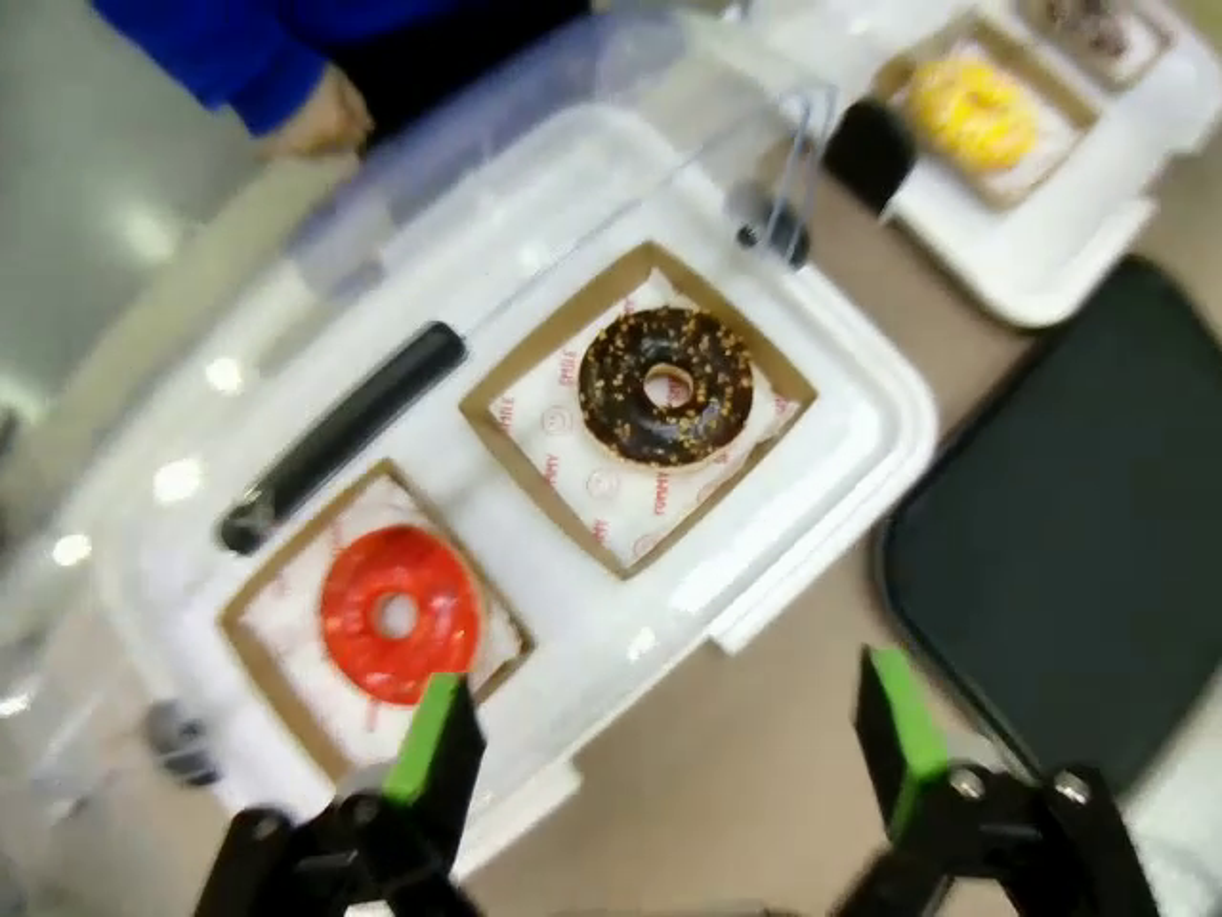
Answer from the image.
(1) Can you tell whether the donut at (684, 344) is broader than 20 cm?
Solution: no
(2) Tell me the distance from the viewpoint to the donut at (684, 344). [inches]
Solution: 14.0 in
